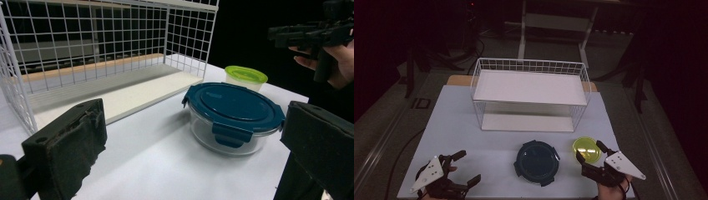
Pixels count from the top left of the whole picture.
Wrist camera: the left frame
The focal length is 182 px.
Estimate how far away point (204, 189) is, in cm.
22.0
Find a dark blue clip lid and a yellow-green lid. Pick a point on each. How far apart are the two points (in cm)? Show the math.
Dark blue clip lid: at (233, 116), depth ≈ 24.3 cm
Yellow-green lid: at (245, 77), depth ≈ 43.2 cm
Difference across the image ≈ 11.8 cm
Depth difference = 43.2 − 24.3 = 18.9 cm
Distance = √(difference across the image² + depth difference²) = √(11.8² + 18.9²) = 22.3 cm
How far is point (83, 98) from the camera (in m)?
0.343
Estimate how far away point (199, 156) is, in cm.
26.8
